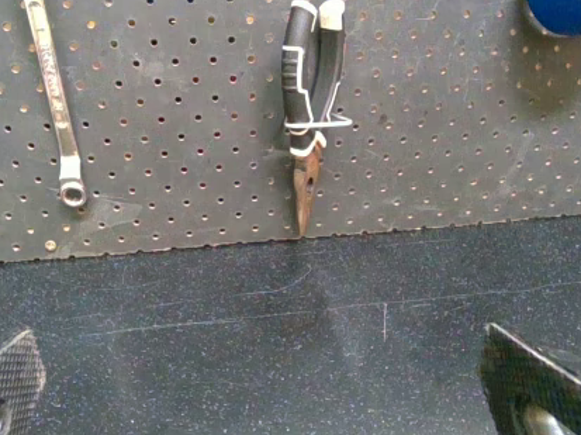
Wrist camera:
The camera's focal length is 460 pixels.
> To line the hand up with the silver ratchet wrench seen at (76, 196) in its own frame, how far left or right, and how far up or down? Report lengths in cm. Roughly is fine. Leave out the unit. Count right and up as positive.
(-14, -8)
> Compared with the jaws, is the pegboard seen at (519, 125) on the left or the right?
right
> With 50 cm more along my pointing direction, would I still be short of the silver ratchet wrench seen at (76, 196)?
no
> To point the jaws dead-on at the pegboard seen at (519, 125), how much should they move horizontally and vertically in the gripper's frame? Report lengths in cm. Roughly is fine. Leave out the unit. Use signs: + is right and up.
(20, -4)
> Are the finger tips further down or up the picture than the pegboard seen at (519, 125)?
down
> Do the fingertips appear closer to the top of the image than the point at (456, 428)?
yes
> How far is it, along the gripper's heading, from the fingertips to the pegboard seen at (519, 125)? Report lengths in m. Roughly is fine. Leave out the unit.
0.29
